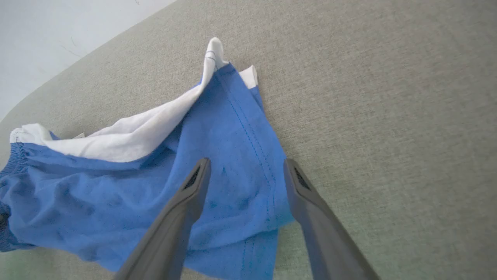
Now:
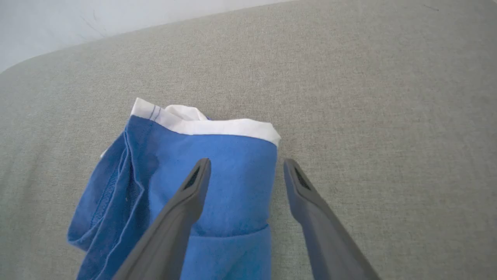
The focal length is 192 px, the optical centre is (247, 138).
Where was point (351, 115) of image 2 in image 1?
[306, 35]
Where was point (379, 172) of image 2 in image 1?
[346, 78]
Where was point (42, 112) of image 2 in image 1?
hidden
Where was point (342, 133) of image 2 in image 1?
[299, 53]
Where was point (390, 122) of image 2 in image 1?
[349, 28]
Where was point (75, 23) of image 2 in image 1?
[58, 54]
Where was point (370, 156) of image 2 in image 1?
[332, 66]
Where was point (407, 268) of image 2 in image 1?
[399, 169]
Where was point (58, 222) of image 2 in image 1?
hidden
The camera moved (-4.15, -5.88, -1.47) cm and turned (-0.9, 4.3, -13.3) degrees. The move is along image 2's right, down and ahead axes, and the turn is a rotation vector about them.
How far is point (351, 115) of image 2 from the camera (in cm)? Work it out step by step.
Match in image 1: (306, 35)
Lens distortion: small
Without the rotation = (306, 35) rotated by (0.9, -4.3, 13.3) degrees = (313, 48)
Parallax in y = 48 − 115 = -67 px
Pixels from centre = 48 − 138 = -90 px
Depth = (focal length × move down − pixels from centre × move ahead) / parallax = (192 × (-5.88) − (-90) × (-1.47)) / (-67) = (-1128.96 − 132.3) / (-67) = -1261.26 / (-67) = 18.8 cm
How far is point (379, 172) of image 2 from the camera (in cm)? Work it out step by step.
Match in image 1: (346, 78)
Lens distortion: small
Without the rotation = (346, 78) rotated by (0.9, -4.3, 13.3) degrees = (340, 99)
Parallax in y = 99 − 172 = -73 px
Pixels from centre = 99 − 138 = -39 px
Depth = (focal length × move down − pixels from centre × move ahead) / parallax = (192 × (-5.88) − (-39) × (-1.47)) / (-73) = (-1128.96 − 57.33) / (-73) = -1186.29 / (-73) = 16.3 cm
